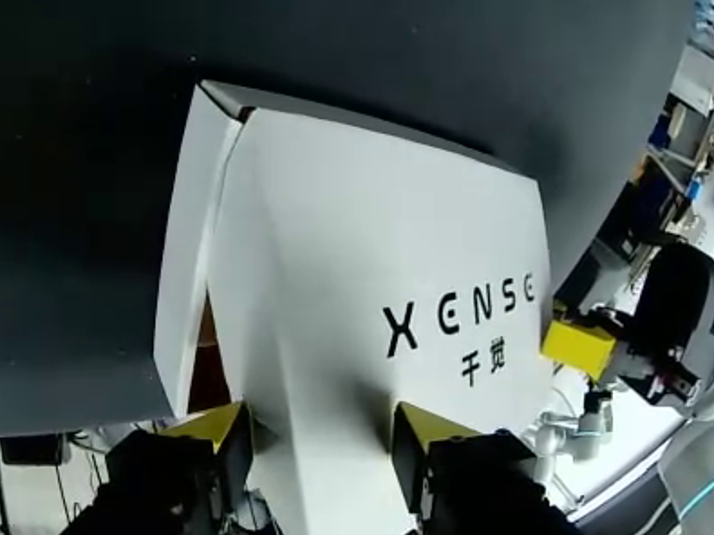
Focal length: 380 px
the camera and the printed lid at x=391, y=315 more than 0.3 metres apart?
no
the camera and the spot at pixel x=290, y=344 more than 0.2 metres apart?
no
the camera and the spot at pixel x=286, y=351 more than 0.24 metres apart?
no
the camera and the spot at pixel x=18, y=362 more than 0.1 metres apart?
yes
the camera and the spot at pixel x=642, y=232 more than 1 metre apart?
yes
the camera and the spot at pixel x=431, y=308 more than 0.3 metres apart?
no
